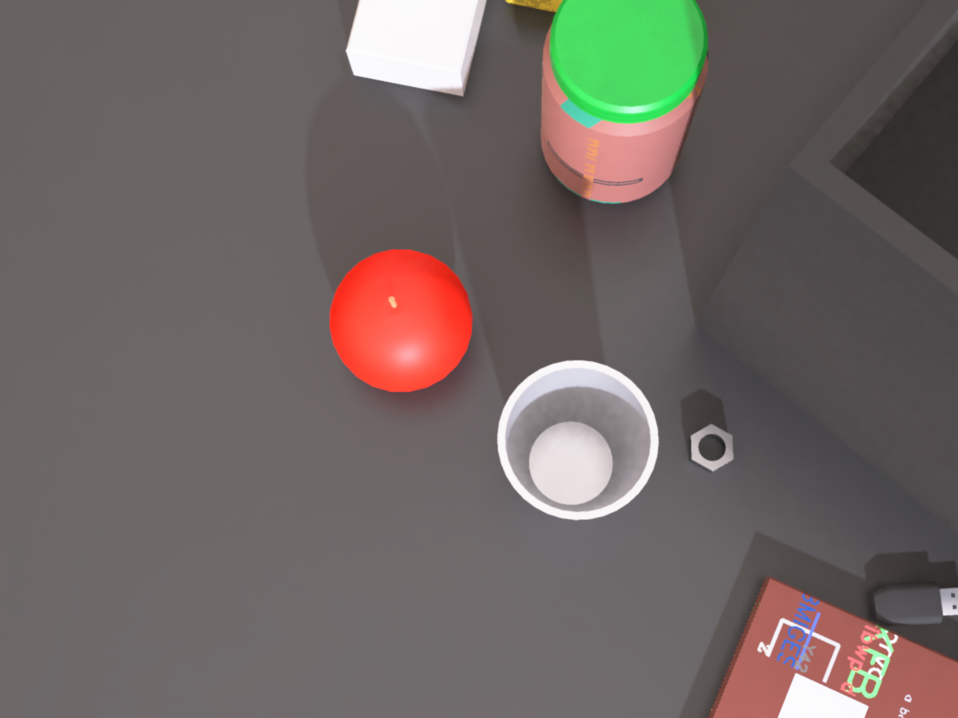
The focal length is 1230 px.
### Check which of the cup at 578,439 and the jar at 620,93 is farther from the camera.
The cup.

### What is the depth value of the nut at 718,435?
57.7 cm.

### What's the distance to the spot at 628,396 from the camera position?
50.9 cm.

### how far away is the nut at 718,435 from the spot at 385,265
17.5 cm.

